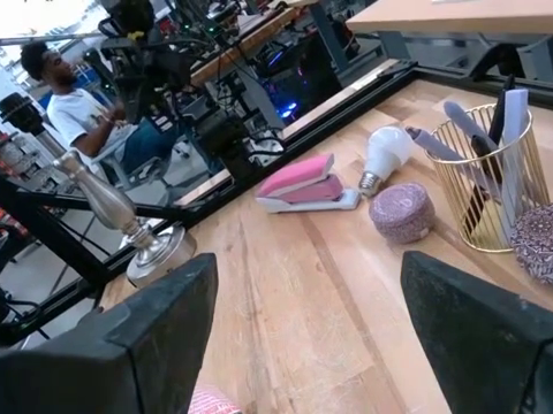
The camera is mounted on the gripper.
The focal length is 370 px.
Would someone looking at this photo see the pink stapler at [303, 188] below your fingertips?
No.

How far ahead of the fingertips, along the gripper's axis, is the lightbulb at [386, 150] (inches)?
I'd say 14 in.

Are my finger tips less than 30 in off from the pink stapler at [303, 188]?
Yes.

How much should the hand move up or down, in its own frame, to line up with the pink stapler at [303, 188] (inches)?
You'd move 4 in down.

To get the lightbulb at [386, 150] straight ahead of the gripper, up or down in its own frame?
You'd move down.

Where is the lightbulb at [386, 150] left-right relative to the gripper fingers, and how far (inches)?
I'd say 5 in right.

